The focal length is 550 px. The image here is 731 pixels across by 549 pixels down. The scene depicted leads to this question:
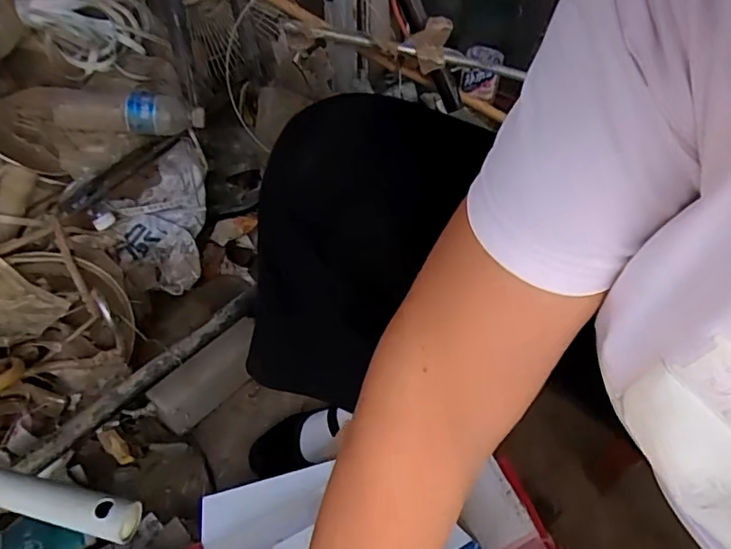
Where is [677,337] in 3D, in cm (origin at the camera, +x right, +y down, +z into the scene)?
(11.8, 2.4, 20.9)

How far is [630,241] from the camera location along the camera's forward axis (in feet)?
0.719

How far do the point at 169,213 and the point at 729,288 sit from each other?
85.3 centimetres

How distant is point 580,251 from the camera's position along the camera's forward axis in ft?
0.729

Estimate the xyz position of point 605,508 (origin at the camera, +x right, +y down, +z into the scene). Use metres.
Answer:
(0.314, 0.307, 0.723)

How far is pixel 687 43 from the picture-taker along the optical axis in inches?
6.73

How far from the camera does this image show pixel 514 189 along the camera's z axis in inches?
9.35

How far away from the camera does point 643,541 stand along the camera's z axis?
70.4cm

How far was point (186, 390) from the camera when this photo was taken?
75.3cm

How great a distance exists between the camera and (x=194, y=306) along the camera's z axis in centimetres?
85.2

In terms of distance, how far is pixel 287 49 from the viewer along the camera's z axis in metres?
0.806

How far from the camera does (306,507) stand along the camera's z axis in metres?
0.580

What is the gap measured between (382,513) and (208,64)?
3.175 ft

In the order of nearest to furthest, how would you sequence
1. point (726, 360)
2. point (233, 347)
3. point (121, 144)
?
point (726, 360) → point (233, 347) → point (121, 144)

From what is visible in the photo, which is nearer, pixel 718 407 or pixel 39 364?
pixel 718 407

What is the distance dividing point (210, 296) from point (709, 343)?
2.475 ft

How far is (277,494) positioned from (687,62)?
57.5 cm

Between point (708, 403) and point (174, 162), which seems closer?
point (708, 403)

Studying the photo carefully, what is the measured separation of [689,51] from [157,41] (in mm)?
935

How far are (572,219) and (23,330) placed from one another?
2.356 ft

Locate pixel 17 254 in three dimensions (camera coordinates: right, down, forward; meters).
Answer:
(-0.474, -0.028, 0.753)

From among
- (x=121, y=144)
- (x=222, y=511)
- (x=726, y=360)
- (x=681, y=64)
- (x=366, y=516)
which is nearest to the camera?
(x=681, y=64)

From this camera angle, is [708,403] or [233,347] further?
[233,347]
